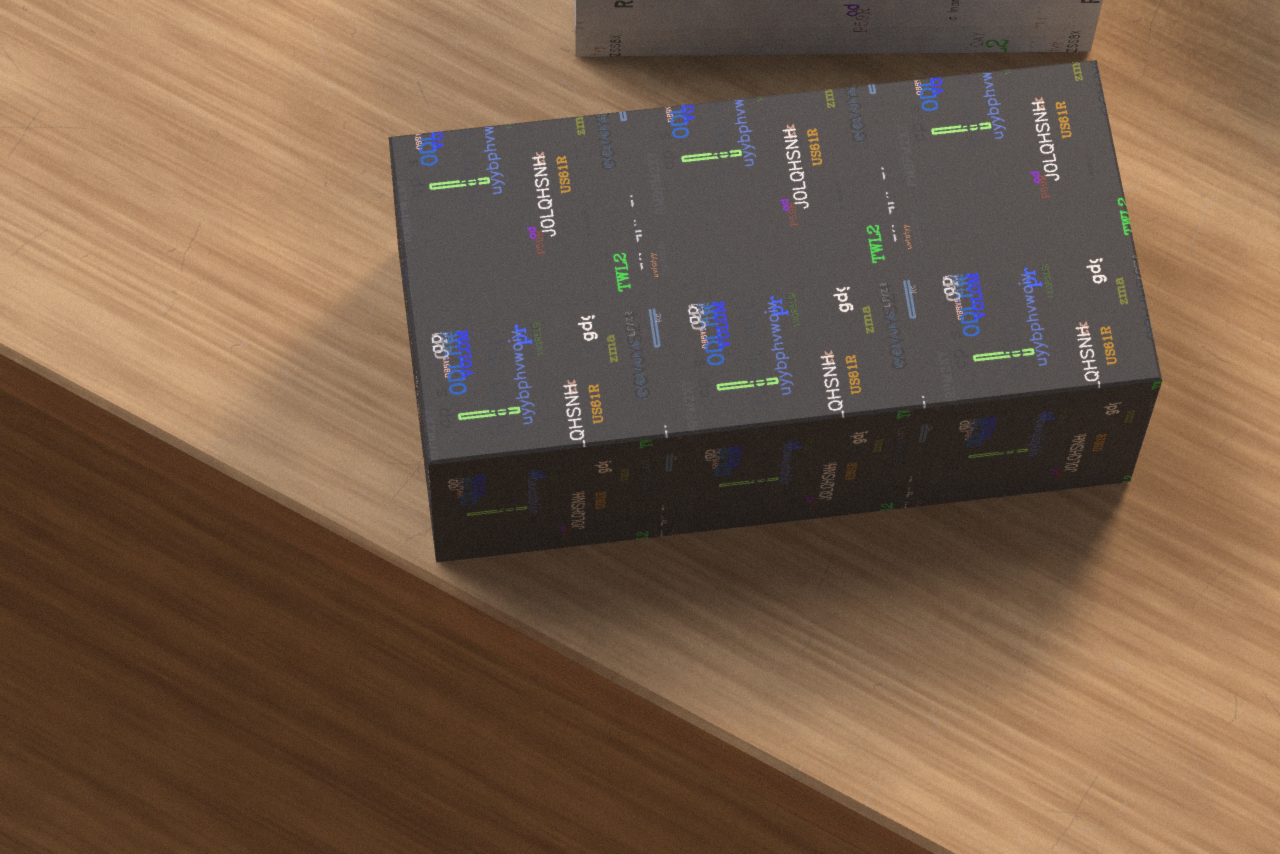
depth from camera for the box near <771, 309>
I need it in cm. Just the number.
100.0
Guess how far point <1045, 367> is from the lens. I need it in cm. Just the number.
99.5
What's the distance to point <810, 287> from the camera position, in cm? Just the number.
100.3
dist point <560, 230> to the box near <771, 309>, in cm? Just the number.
5.7
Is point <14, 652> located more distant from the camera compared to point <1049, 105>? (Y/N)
Y
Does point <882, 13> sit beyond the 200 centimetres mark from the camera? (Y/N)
N
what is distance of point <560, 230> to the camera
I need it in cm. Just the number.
100.8
